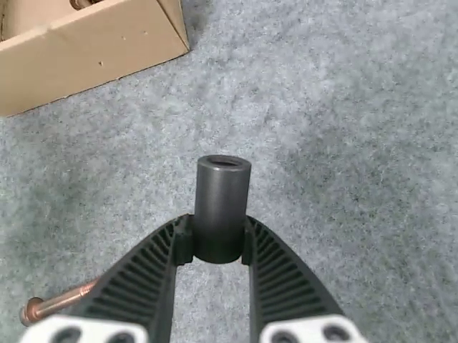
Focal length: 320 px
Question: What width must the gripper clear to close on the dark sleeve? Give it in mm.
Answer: 19 mm

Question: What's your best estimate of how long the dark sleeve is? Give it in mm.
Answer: 42 mm

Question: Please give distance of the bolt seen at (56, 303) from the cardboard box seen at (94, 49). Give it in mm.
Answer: 183 mm

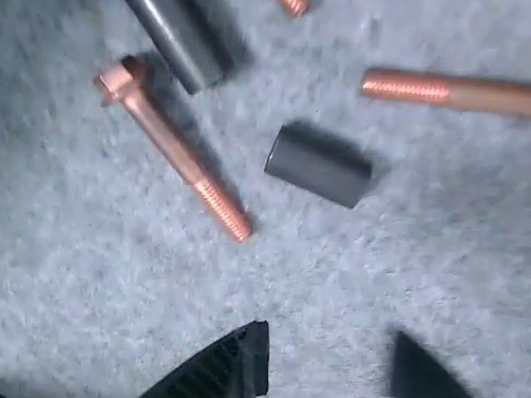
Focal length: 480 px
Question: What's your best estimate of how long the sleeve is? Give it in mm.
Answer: 35 mm

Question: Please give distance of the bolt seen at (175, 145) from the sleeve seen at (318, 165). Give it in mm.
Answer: 49 mm

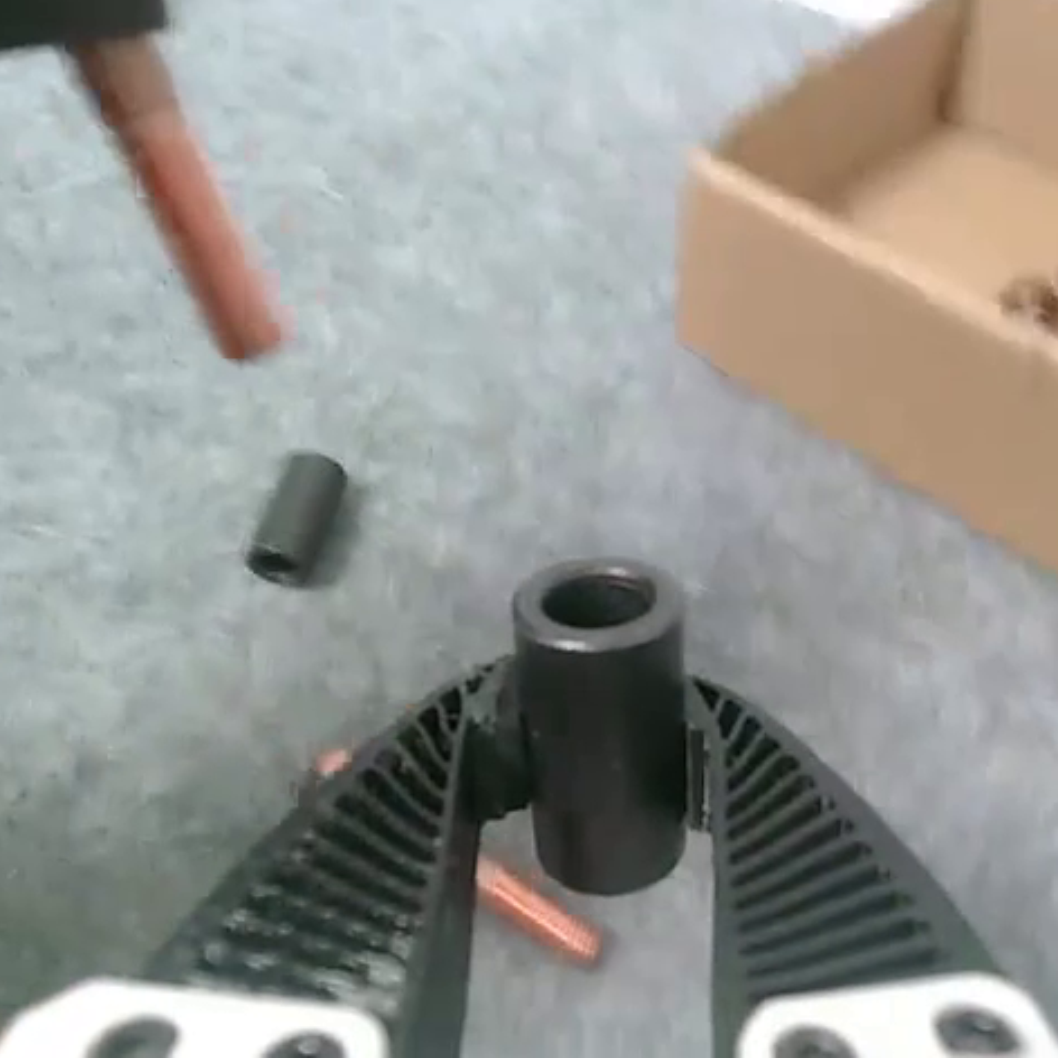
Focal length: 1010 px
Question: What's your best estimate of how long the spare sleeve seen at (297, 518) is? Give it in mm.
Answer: 37 mm

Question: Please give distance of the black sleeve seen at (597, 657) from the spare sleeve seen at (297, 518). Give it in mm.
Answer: 179 mm

